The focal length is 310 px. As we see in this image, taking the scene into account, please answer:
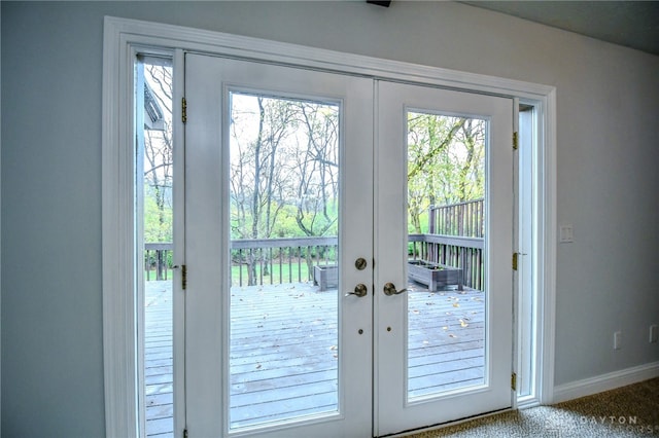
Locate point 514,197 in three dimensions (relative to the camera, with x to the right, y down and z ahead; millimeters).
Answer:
(1157, -132, 1927)

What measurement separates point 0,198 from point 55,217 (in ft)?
0.63

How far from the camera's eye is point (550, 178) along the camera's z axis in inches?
77.4

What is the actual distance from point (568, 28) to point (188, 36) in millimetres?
2329

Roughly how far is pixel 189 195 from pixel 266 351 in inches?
33.4

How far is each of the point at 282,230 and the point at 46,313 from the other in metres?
1.03

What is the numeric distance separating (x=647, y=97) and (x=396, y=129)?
2143mm

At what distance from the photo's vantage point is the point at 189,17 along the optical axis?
1406 millimetres

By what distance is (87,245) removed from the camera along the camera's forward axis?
4.27 ft

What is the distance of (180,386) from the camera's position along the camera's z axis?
1415 millimetres

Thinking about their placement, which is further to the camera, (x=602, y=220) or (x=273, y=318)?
(x=602, y=220)

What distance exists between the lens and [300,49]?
152 cm

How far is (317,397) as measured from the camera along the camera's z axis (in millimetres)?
1615

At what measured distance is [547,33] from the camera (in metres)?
2.00

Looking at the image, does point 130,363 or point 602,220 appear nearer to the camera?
point 130,363

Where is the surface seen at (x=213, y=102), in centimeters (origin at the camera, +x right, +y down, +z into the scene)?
(-54, -55, 144)

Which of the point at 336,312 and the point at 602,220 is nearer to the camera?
the point at 336,312

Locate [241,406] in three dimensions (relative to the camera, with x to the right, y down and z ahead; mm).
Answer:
(-433, 924, 1513)

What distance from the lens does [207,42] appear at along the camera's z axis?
4.61 ft

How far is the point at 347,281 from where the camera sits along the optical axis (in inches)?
64.5

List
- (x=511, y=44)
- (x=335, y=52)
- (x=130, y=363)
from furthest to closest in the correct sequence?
1. (x=511, y=44)
2. (x=335, y=52)
3. (x=130, y=363)

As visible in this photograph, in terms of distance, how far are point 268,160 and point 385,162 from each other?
63 cm

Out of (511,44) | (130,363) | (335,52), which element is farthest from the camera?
(511,44)
